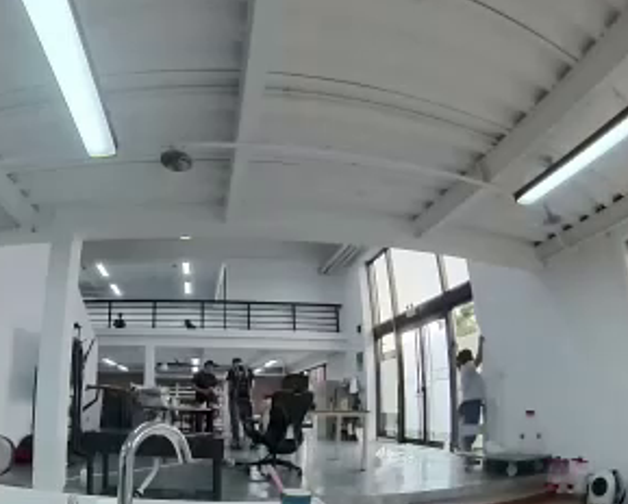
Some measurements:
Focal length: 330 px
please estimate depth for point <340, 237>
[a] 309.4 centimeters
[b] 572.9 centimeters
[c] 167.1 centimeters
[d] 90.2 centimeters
[a] 309.4 centimeters
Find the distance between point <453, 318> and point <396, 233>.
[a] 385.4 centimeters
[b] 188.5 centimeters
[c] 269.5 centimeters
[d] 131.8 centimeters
[c] 269.5 centimeters
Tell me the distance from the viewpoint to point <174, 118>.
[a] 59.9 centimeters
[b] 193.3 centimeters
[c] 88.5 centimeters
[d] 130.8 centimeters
[b] 193.3 centimeters
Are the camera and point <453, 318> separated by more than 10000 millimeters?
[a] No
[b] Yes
[a] No
